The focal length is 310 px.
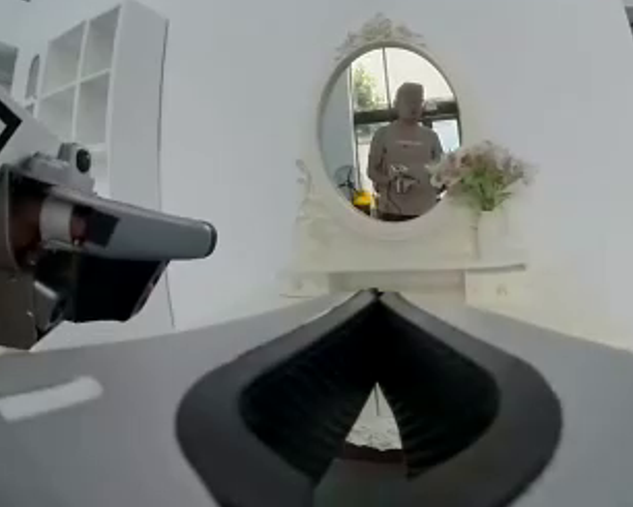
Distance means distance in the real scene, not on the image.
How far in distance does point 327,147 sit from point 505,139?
0.57m

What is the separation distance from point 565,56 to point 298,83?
2.978ft

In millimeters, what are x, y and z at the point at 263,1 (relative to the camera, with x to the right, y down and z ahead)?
(-252, -941, 954)

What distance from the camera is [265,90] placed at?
40.27 inches

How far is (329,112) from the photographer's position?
0.97 meters

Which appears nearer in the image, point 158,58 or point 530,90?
point 530,90

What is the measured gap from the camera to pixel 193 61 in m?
1.14

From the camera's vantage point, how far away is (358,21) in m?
0.83

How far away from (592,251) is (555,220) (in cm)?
16.5

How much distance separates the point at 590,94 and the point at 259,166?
1.14 meters

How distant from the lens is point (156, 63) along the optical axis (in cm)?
120.3

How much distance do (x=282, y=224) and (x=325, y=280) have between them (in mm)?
272

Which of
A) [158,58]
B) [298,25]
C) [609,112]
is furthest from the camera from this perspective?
[158,58]

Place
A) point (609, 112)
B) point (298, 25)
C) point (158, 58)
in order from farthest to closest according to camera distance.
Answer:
point (158, 58) > point (298, 25) > point (609, 112)

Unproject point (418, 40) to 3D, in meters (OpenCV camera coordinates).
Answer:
(0.295, -0.626, 0.746)

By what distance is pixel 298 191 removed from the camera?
1032 mm

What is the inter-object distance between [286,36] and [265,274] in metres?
0.86

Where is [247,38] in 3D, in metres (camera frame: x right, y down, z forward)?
(-0.304, -0.794, 1.014)

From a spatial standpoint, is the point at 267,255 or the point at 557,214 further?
the point at 267,255

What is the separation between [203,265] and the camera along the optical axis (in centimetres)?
128.3

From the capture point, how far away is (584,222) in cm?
74.1

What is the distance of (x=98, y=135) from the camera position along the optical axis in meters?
1.25

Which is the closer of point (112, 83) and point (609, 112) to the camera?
point (609, 112)
